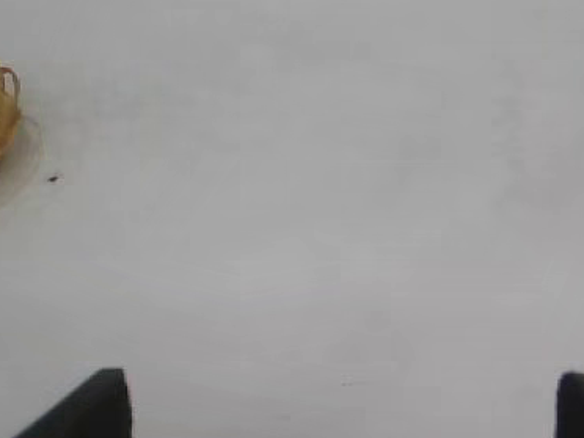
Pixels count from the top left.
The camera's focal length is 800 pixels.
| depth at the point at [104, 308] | 378 millimetres. |
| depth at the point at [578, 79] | 463 millimetres. |
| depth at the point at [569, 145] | 428 millimetres. |
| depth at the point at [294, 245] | 395 millimetres. |
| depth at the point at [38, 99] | 477 millimetres. |
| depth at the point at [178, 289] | 382 millimetres. |
